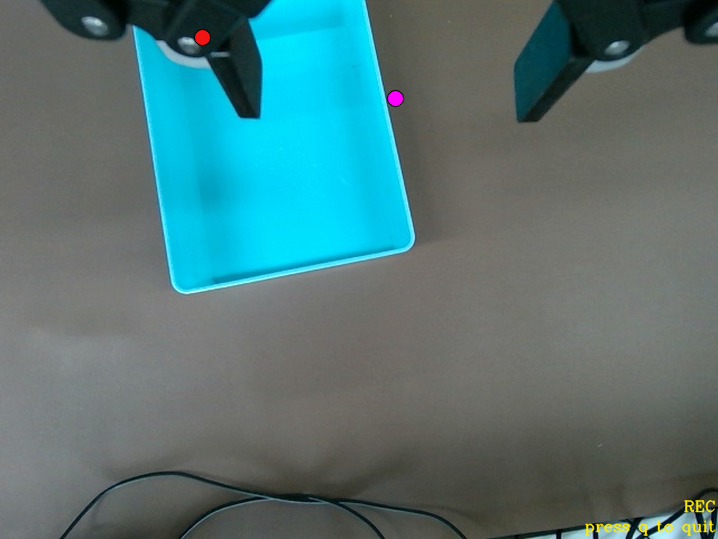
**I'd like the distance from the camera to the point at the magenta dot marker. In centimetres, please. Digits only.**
53.9

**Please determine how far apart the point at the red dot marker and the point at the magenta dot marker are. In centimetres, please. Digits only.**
47.3

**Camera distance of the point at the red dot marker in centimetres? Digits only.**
10.1

